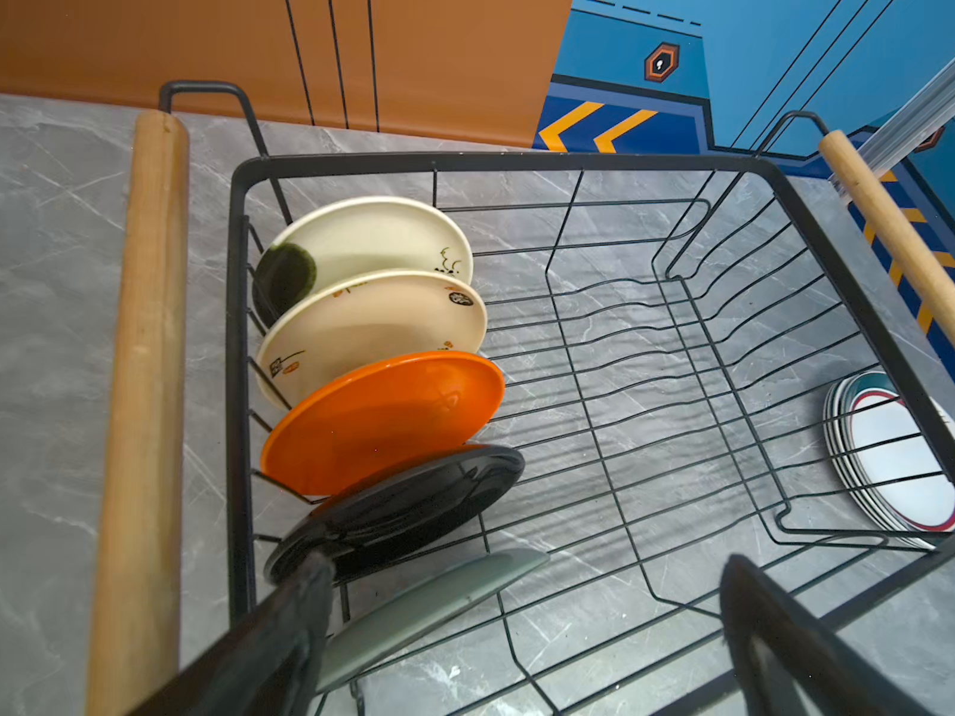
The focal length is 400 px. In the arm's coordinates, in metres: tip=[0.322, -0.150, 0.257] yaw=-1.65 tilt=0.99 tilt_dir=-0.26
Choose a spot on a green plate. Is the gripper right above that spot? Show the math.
Green plate: at (441, 595)
Spot straight below the gripper: (465, 585)
Gap right in the picture ≈ -0.010 m
Gap up in the picture ≈ -0.003 m
Picture right, in the arm's axes = (cos(yaw), sin(yaw)) = (cos(-1.65), sin(-1.65)) = (-0.079, -0.997)
Picture up, in the arm's axes = (-sin(yaw), cos(yaw)) = (0.997, -0.079)
Move = gap right × picture right + gap up × picture up = -0.010 × (-0.079, -0.997) + (-0.003) × (0.997, -0.079) = (-0.002, 0.010) m
Goal = tip + move = (0.322, -0.150) + (-0.002, 0.010) = (0.320, -0.140) m
Length of the move = √((-0.002)² + 0.010²) = 0.010 m
Lined up (within 0.02 m)? 0.010 < 0.02, so yes
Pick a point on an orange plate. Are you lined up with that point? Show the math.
Orange plate: at (384, 415)
Spot straight below the gripper: (465, 585)
Gap right in the picture ≈ -0.048 m
Gap up in the picture ≈ 0.091 m
Picture right, in the arm's axes = (cos(yaw), sin(yaw)) = (cos(-1.65), sin(-1.65)) = (-0.079, -0.997)
Picture up, in the arm's axes = (-sin(yaw), cos(yaw)) = (0.997, -0.079)
Move = gap right × picture right + gap up × picture up = -0.048 × (-0.079, -0.997) + 0.091 × (0.997, -0.079) = (0.095, 0.041) m
Goal = tip + move = (0.322, -0.150) + (0.095, 0.041) = (0.417, -0.109) m
Length of the move = √(0.095² + 0.041²) = 0.103 m
Lined up (within 0.02 m)? 0.103 ≥ 0.02, so no
